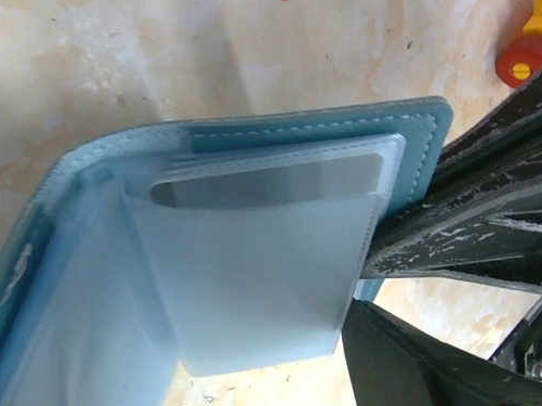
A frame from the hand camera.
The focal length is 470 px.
Query: With pixel x increasing to the right, is the card holder located at 69,317's x-coordinate minus the image centre's x positive or negative?
Result: negative
Query: With x increasing rightward, is the step dx from the card holder located at 69,317 to the image centre positive?
Result: yes
